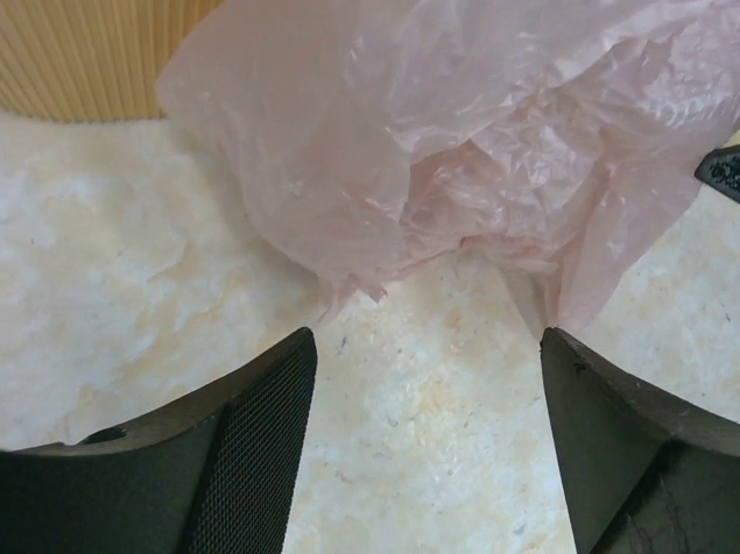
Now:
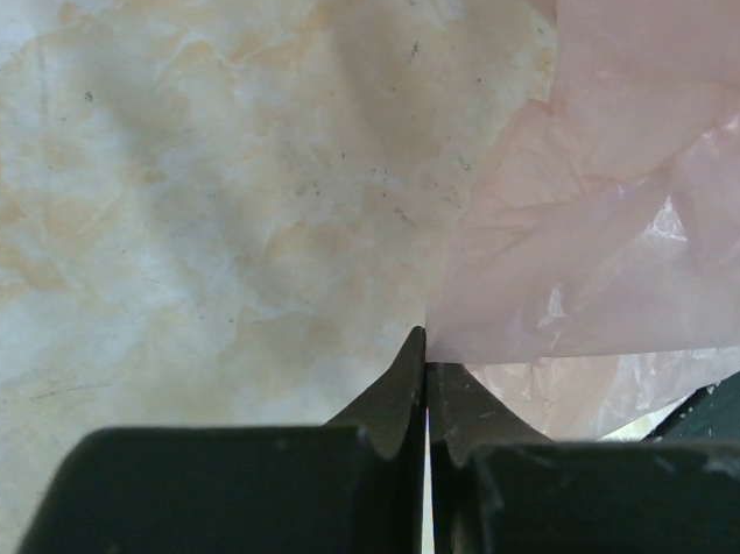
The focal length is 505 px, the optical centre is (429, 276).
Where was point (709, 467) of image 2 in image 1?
on the gripper
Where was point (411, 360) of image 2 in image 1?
on the gripper
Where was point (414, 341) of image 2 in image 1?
on the gripper
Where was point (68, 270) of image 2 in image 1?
out of view
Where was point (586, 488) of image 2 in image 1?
on the gripper
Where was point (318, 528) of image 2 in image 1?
on the gripper
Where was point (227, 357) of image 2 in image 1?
out of view
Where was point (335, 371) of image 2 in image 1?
out of view
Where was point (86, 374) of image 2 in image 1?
out of view
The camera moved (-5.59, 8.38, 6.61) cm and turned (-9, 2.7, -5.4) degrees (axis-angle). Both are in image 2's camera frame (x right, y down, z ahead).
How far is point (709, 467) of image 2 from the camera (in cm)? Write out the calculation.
Match in image 1: it moves with the camera, so can't triangulate
Depth: about 3.2 cm
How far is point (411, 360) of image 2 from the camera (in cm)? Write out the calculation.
Match in image 1: it moves with the camera, so can't triangulate
Depth: about 11.6 cm
